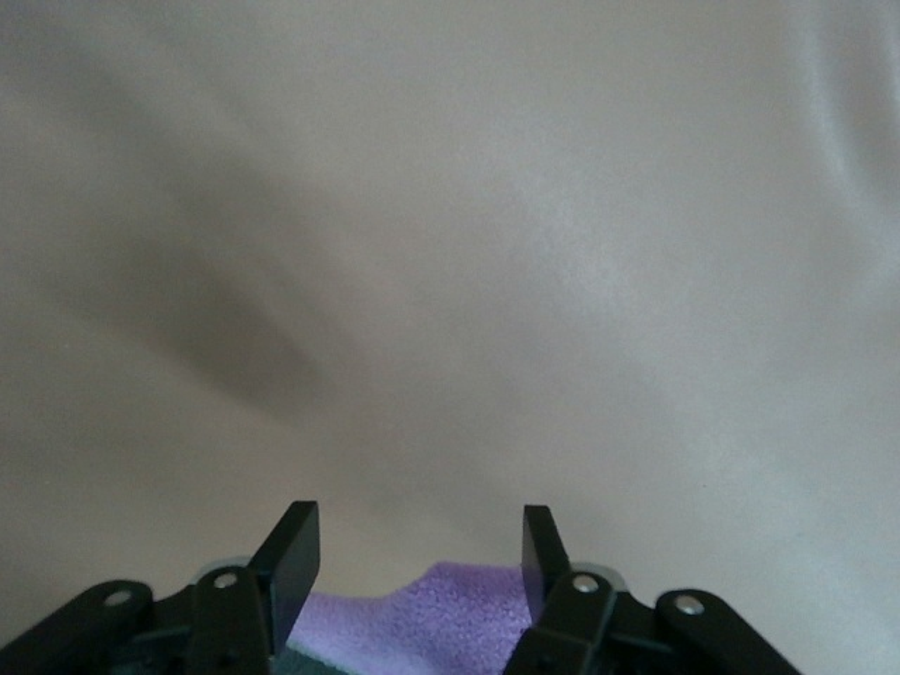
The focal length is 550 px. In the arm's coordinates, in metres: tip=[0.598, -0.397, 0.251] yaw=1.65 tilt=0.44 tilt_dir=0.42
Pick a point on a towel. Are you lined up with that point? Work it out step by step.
Towel: pixel (460, 618)
Where the gripper would land: (381, 263)
Error right in the image ~ 0.011 m
Error up in the image ~ -0.028 m
Image right, in the arm's axes = (cos(yaw), sin(yaw)) = (cos(1.65), sin(1.65)) = (-0.079, 0.997)
Image up, in the arm's axes = (-sin(yaw), cos(yaw)) = (-0.997, -0.079)
Move = error right * image right + error up * image up = 0.011 * (-0.079, 0.997) + (-0.028) * (-0.997, -0.079) = (0.027, 0.013) m
Target = tip + move = (0.598, -0.397) + (0.027, 0.013) = (0.625, -0.384) m
Distance to move = sqrt(0.027**2 + 0.013**2) = 0.030 m
Lined up (within 0.02 m)? 0.030 >= 0.02, so no
